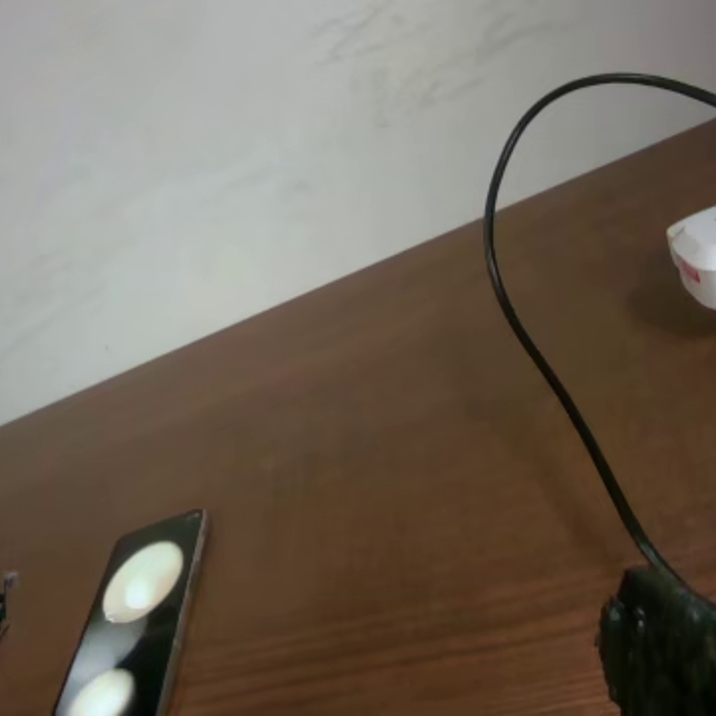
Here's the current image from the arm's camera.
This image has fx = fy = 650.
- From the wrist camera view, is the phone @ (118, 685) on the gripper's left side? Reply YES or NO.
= YES
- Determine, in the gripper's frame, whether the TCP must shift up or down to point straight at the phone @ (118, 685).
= down
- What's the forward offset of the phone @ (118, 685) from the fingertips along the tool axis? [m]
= 0.155
